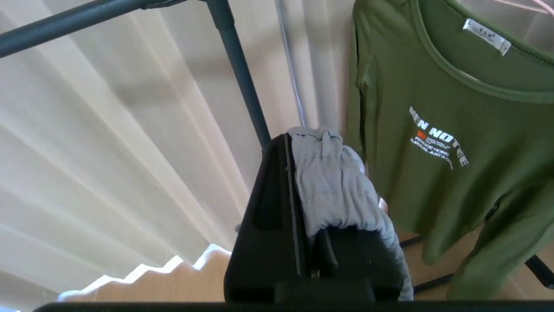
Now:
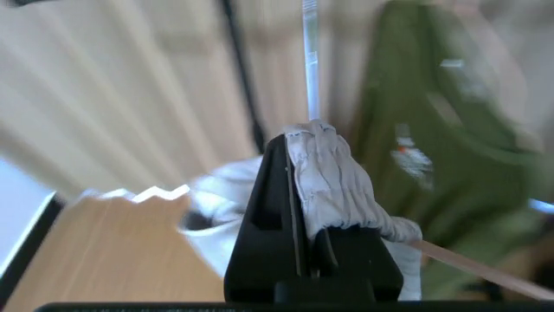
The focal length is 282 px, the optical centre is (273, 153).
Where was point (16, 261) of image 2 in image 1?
out of view
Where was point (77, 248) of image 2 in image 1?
out of view
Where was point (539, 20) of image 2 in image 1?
out of view
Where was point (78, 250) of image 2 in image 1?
out of view
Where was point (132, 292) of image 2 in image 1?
out of view
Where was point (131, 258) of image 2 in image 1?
out of view
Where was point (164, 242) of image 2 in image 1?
out of view
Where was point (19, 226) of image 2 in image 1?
out of view
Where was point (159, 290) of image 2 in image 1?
out of view
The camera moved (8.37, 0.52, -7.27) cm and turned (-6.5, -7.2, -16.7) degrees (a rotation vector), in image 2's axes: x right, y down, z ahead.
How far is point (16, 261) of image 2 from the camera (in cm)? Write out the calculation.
Same point in image 1: out of view, so can't triangulate
Depth by eye: about 132.2 cm
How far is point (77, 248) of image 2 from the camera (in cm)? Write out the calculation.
Same point in image 1: out of view, so can't triangulate
Depth by eye: about 139.1 cm
